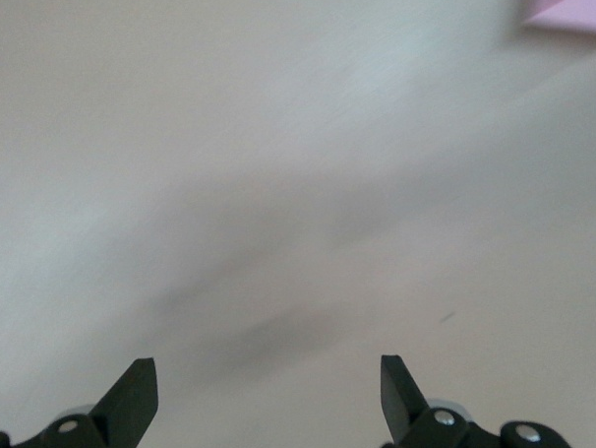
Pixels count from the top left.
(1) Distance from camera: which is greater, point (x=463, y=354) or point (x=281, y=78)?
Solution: Point (x=463, y=354).
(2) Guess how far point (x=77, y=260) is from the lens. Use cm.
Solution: 27.3 cm.
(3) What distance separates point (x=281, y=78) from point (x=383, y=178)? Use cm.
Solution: 9.5 cm.
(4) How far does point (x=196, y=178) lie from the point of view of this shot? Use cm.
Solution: 26.2 cm.
